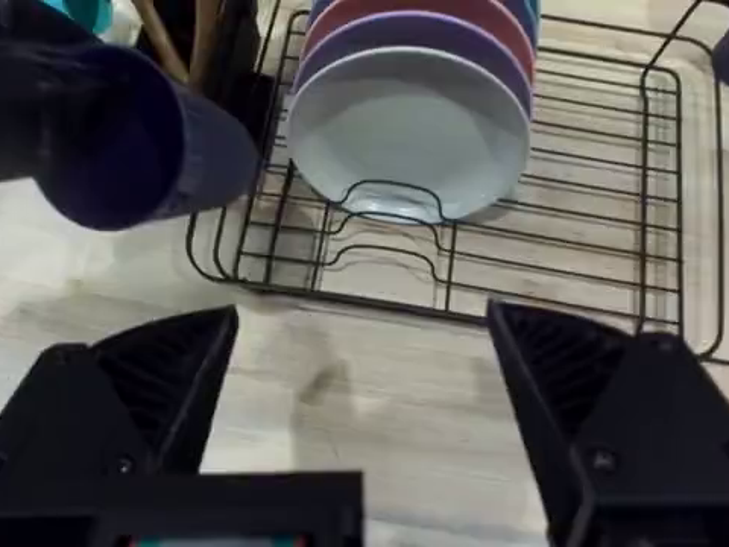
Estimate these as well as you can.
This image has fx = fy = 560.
<question>Is the point at (49, 60) or the point at (483, 116) the nearer one?</question>
<answer>point at (49, 60)</answer>
<question>Where in the image can you see the rack?</question>
<answer>(591, 152)</answer>
<question>How far apart are the point at (132, 84) and the point at (716, 377) in real space, point to point (metres)?</question>
<answer>0.480</answer>
<question>Give the pixel coordinates of any cup.</question>
<answer>(122, 129)</answer>
